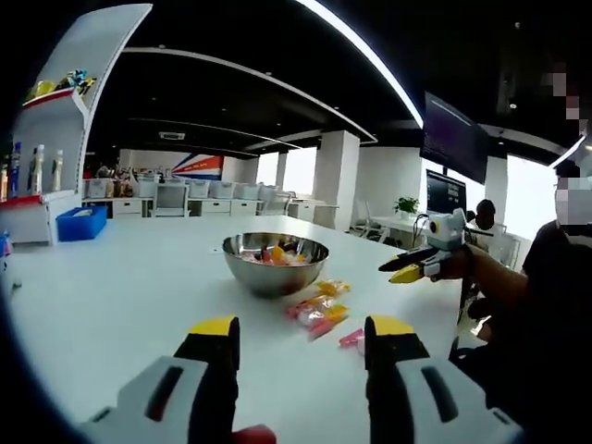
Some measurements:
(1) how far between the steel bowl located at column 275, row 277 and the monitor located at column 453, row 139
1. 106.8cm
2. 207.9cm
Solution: 1
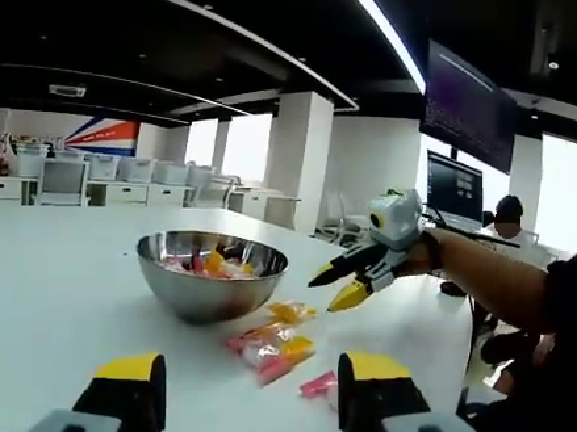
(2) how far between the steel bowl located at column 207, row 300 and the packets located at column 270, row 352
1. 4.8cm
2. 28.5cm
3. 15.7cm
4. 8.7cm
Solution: 4
